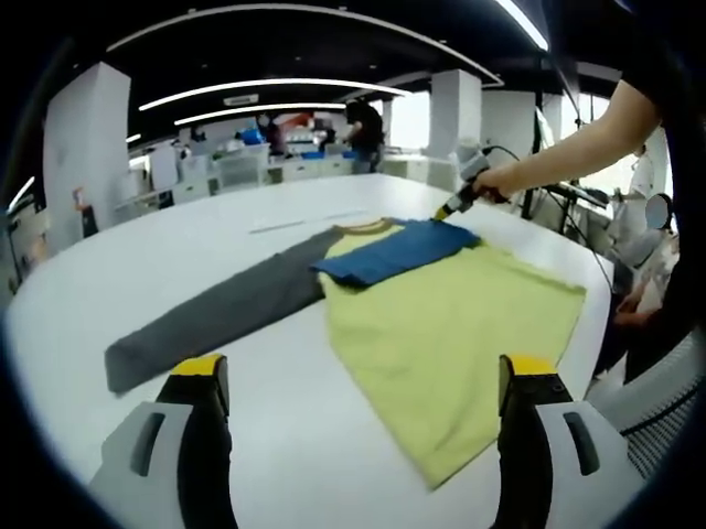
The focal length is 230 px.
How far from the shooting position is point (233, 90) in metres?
3.919

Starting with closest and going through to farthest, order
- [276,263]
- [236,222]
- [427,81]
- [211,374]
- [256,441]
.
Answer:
[211,374] → [256,441] → [276,263] → [236,222] → [427,81]

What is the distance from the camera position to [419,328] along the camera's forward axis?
0.226 meters

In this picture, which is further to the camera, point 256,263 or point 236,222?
point 236,222

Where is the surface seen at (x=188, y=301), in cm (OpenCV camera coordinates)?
(-23.3, 5.7, 24.5)

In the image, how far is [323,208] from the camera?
0.606 m

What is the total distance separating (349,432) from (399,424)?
1.45 inches

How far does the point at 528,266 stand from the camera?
0.335 meters

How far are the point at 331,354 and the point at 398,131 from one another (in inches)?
244.39

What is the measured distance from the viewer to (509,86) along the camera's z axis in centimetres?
318.4

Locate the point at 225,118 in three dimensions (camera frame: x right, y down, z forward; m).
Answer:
(-3.835, -3.920, 4.830)

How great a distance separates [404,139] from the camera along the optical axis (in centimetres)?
529.7

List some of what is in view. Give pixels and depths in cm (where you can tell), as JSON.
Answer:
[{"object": "white table", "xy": [166, 265], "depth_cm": 32.8}, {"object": "yellow-green shirt", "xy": [452, 331], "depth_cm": 22.2}, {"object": "mesh chair", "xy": [662, 397]}, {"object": "brown collar", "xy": [370, 227], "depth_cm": 46.7}, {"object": "standing person", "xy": [364, 132], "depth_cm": 223.4}]

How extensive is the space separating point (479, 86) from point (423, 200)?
15.804 ft

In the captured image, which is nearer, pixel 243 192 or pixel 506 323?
pixel 506 323

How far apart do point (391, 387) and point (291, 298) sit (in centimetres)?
15.7

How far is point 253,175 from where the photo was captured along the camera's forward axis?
2008mm

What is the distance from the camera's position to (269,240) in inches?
16.61
